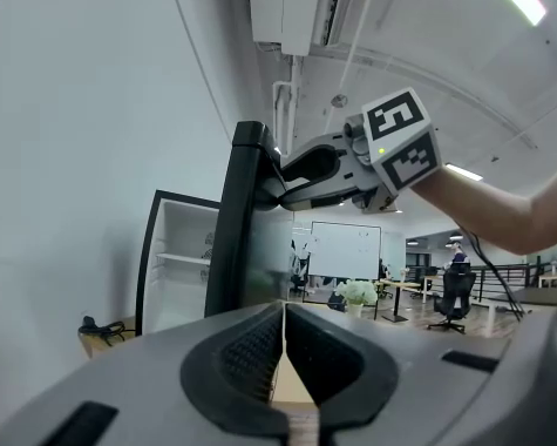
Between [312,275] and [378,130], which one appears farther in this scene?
[312,275]

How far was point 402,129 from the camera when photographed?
0.421 feet

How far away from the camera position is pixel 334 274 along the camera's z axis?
9.390 ft

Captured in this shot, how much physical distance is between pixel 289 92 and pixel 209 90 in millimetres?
1172

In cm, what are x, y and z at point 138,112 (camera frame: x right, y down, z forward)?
(-56.8, -44.2, 53.5)

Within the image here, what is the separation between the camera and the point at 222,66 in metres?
1.15

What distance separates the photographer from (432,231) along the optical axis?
184.03 inches

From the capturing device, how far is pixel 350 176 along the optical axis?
192 millimetres

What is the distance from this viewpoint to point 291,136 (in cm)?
250.4

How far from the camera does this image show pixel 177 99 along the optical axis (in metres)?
0.75

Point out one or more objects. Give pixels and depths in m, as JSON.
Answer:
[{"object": "door", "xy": [244, 221], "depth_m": 0.143}]

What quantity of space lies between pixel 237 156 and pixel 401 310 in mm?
4990

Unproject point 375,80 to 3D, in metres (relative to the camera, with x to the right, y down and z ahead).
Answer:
(1.489, -2.188, 2.040)

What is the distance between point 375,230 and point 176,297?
3120mm

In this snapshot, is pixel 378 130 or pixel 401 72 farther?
pixel 401 72

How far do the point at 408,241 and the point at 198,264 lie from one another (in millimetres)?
6459

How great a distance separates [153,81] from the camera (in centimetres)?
54.4

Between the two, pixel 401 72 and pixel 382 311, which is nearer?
pixel 401 72
